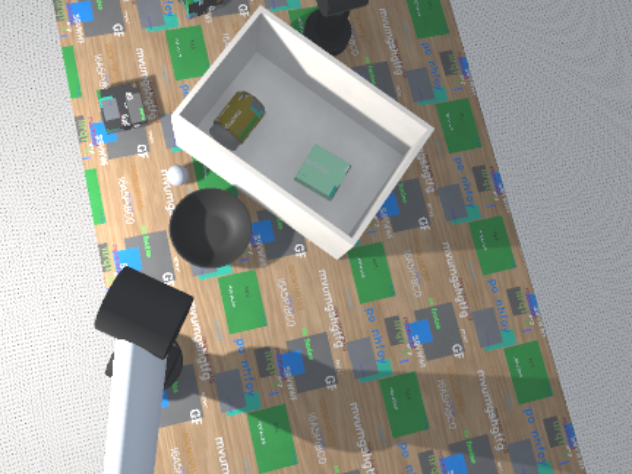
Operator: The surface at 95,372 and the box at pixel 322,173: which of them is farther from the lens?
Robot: the surface at 95,372
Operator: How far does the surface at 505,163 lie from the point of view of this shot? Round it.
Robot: approx. 2.2 m
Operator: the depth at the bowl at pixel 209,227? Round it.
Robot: approx. 1.3 m
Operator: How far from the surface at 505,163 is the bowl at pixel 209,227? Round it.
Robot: approx. 1.2 m
